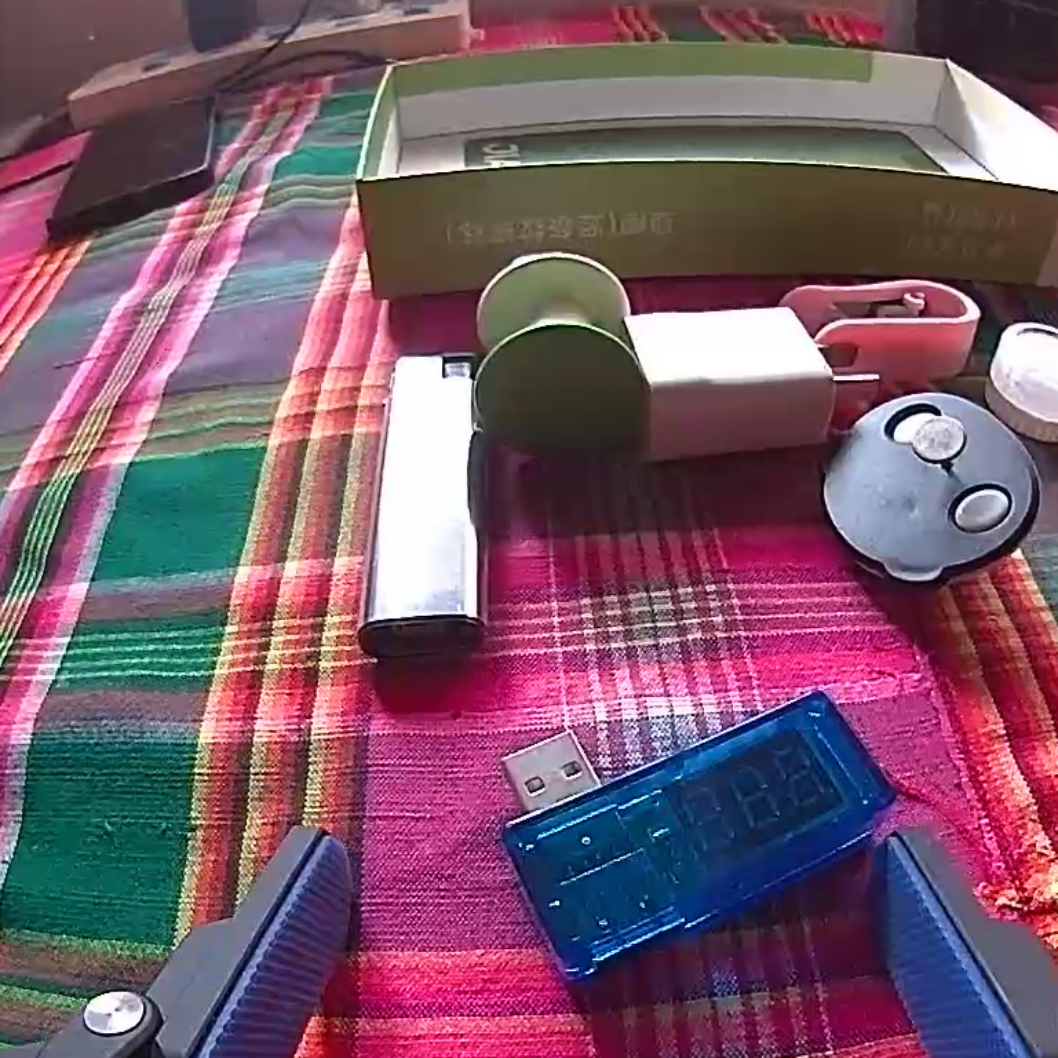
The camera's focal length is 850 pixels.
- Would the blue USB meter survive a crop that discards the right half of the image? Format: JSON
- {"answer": "no"}
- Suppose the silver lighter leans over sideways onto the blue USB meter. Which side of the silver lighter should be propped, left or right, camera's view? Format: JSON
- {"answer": "right"}
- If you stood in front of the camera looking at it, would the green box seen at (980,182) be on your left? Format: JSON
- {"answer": "yes"}
